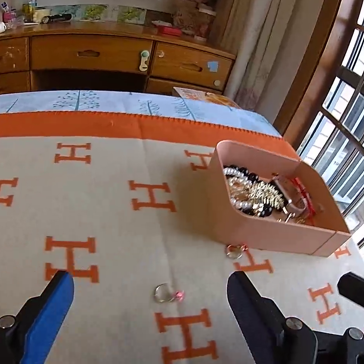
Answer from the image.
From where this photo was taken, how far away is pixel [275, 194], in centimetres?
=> Maybe 28.6 centimetres.
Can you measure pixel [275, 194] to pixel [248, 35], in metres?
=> Roughly 0.855 metres in a straight line.
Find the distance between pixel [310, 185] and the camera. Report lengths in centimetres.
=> Pixel [310, 185] sits about 32.8 centimetres away.
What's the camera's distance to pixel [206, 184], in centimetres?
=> Estimated at 29.5 centimetres.
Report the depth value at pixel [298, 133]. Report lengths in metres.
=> It's about 0.884 metres away.
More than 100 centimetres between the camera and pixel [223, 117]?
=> no
